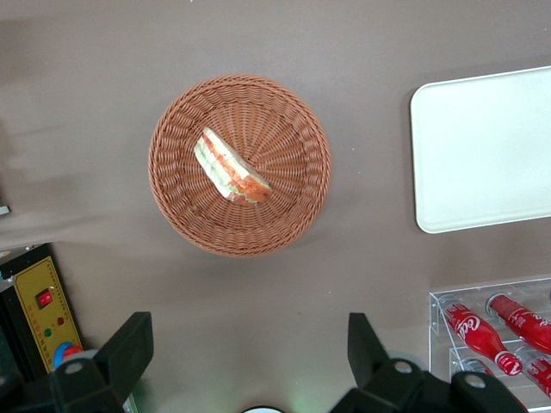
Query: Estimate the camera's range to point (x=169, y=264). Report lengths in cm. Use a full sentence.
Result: From the lens, point (x=169, y=264) is about 62.7 centimeters away.
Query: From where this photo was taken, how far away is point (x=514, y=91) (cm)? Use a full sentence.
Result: The camera is separated from point (x=514, y=91) by 56.9 centimeters.
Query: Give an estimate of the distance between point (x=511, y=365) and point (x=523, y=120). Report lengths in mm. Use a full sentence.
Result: The estimated distance from point (x=523, y=120) to point (x=511, y=365) is 408 millimeters.
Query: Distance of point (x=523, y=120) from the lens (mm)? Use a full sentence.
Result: Looking through the camera, point (x=523, y=120) is about 581 millimeters away.
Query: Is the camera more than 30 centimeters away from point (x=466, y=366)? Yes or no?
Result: Yes.
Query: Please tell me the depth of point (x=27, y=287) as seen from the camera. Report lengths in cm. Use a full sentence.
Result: The camera is separated from point (x=27, y=287) by 54.0 centimeters.
